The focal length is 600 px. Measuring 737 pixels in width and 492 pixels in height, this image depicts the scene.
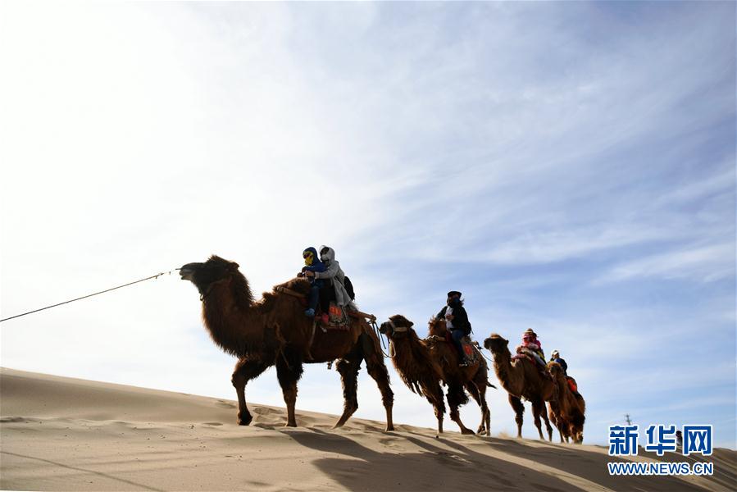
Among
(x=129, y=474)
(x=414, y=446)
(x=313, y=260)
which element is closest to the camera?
(x=129, y=474)

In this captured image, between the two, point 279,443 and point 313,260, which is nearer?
point 279,443

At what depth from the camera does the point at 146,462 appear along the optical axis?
18.5 feet

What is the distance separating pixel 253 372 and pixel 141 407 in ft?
11.2

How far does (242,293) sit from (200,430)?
2582 mm

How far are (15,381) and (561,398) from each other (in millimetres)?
14746

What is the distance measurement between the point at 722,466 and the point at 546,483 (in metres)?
10.0

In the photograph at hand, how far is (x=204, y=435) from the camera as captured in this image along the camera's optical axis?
7230 millimetres

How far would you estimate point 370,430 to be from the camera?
37.1 feet

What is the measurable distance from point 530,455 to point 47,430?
716 centimetres

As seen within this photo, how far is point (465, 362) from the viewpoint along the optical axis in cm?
1467

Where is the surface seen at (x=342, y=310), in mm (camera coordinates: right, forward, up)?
(-473, 10820, -1160)

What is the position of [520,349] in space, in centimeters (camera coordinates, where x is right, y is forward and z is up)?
(438, 1734, -300)

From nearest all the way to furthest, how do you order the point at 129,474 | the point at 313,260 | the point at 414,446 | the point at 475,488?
the point at 129,474
the point at 475,488
the point at 414,446
the point at 313,260

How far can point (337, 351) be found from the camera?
10.8 m

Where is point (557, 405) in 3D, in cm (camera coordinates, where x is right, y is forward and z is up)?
(583, 1847, -491)

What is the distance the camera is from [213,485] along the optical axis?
5.14 metres

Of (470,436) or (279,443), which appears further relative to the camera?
(470,436)

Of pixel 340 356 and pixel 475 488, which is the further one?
pixel 340 356

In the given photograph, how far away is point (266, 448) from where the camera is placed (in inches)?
277

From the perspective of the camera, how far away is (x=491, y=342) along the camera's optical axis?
16.0m

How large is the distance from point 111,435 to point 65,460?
1.33 metres

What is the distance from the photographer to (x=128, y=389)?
13938 mm
